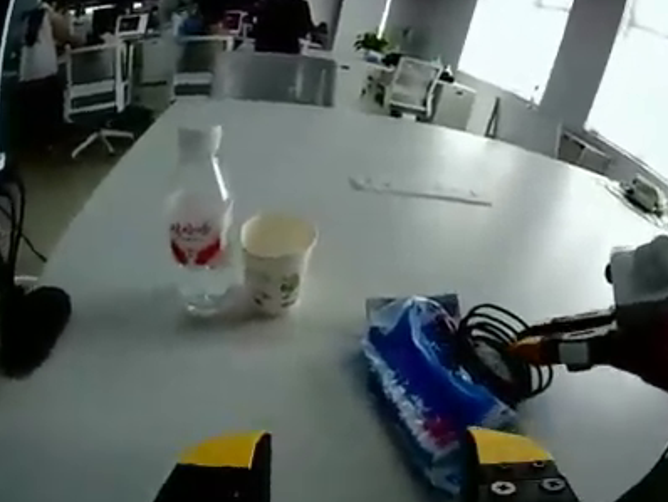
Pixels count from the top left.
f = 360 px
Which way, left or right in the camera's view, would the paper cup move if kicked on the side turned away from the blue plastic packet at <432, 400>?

Right

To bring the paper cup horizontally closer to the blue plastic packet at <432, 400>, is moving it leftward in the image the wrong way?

Yes

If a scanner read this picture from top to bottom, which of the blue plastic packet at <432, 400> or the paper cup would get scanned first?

The paper cup

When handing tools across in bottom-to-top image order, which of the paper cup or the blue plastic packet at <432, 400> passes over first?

The blue plastic packet

